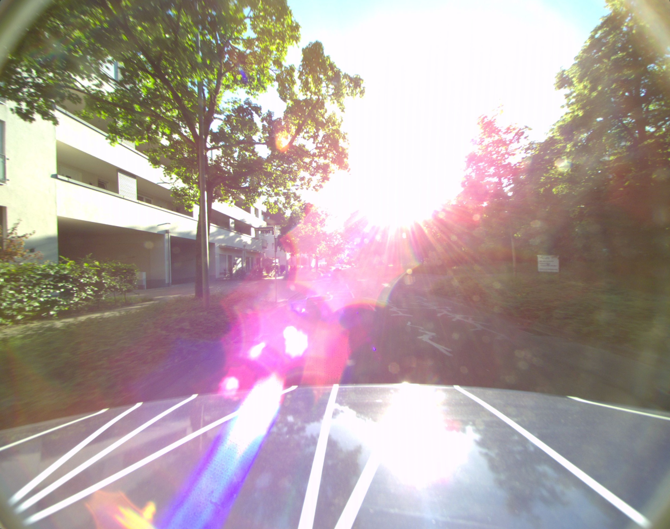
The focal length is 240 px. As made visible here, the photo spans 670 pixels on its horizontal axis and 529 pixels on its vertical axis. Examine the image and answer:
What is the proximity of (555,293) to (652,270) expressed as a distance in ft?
24.9

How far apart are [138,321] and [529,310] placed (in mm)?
9281

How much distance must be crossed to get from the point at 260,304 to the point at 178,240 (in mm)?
14541

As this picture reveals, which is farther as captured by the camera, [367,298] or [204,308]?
[367,298]

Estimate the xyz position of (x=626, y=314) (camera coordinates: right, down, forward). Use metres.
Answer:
(5.72, 0.94, 4.63)

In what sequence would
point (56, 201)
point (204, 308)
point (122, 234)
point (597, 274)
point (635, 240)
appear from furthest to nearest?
point (122, 234), point (597, 274), point (56, 201), point (635, 240), point (204, 308)

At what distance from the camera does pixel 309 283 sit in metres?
20.9

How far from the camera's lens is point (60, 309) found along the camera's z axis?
22.5 ft

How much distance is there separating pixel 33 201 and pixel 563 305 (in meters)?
17.8

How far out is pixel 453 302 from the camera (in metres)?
9.64

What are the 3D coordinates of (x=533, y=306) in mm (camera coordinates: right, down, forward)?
(5106, 1009, 6083)

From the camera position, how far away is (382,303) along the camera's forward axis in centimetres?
969

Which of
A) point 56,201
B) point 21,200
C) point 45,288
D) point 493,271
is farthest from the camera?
point 493,271

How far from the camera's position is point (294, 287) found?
1758 cm

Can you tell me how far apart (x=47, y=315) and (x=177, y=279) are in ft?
57.9

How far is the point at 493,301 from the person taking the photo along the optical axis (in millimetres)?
7601

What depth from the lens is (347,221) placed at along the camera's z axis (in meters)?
30.7

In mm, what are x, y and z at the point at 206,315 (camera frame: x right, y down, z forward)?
(-3063, 1148, 5545)

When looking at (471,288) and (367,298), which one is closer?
(471,288)

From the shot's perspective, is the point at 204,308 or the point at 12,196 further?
the point at 12,196

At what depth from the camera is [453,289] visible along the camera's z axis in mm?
10879

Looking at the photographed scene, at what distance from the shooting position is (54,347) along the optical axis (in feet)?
11.5

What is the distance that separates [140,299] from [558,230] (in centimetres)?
2157
